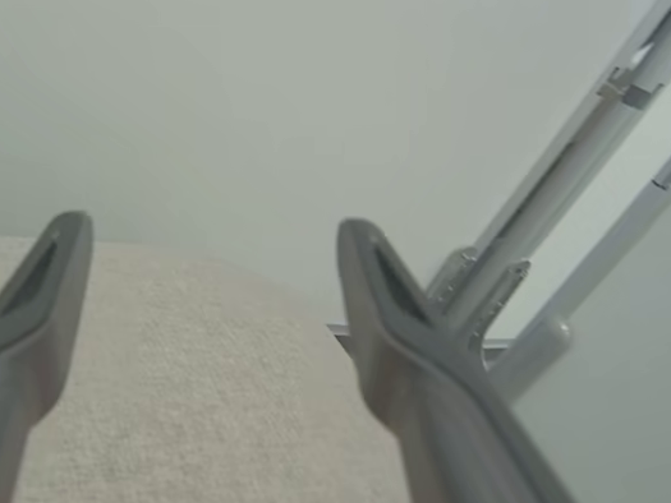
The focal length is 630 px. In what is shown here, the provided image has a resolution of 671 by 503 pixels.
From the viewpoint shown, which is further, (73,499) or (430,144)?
(430,144)

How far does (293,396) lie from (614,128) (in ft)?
2.223

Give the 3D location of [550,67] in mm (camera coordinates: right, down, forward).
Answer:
(236, -208, 734)

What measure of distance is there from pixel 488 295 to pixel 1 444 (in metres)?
0.848

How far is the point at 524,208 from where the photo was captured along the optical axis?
2.891ft

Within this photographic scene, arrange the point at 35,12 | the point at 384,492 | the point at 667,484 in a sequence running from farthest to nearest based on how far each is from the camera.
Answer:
the point at 667,484 → the point at 35,12 → the point at 384,492

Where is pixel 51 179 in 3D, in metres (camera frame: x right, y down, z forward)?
(-0.264, -0.067, 0.547)

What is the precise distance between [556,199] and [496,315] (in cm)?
17.1

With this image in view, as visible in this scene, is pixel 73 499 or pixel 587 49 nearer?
pixel 73 499

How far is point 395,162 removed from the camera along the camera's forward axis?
0.722 meters

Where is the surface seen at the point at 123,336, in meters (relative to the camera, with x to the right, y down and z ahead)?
(-0.100, 0.041, 0.288)

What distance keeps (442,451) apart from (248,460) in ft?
0.688

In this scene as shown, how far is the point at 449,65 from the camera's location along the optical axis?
26.26 inches

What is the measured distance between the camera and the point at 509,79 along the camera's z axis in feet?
2.359

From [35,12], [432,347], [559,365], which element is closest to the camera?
[432,347]

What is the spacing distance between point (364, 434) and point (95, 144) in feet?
1.222

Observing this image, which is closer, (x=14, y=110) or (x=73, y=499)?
(x=73, y=499)

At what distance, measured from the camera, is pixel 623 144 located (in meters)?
0.845

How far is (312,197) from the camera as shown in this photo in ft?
2.305

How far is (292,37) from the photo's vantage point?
1.849ft

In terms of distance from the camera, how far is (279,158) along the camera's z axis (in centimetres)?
64.9

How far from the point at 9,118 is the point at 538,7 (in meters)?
0.536

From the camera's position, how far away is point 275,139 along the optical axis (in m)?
0.628
